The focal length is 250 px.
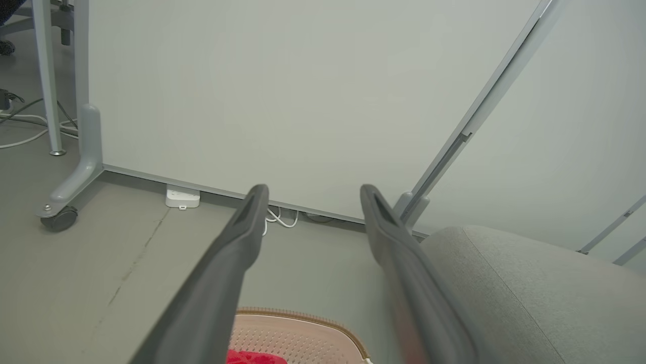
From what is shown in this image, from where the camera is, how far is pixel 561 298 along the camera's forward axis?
43.0cm

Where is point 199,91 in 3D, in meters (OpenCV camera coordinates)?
(-0.308, -0.207, 0.601)

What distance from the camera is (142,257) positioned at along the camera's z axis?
1.897ft

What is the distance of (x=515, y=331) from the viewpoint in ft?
1.29

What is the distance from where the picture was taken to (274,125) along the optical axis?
676 millimetres

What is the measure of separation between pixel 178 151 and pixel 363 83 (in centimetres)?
53.9

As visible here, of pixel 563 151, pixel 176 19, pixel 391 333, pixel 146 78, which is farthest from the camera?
pixel 563 151

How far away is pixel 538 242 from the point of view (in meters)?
0.64

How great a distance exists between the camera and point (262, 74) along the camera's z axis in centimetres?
60.0

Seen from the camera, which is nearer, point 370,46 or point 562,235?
point 370,46

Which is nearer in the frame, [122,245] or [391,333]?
[122,245]

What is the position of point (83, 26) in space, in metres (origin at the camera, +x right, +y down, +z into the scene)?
(-0.518, -0.319, 0.491)

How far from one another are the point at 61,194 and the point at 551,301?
3.421 feet

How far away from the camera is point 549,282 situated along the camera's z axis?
462mm

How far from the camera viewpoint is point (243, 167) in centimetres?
73.3

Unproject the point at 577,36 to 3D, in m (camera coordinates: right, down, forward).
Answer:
(0.699, -0.385, 0.636)

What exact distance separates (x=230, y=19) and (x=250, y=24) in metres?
0.04

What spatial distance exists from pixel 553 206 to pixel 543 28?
769mm

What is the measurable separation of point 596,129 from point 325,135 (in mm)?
958

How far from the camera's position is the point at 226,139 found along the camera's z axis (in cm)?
68.0

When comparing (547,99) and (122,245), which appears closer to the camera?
(122,245)

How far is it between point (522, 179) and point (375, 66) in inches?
29.27

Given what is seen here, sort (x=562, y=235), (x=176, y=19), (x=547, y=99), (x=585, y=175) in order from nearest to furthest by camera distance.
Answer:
(x=176, y=19) → (x=547, y=99) → (x=585, y=175) → (x=562, y=235)
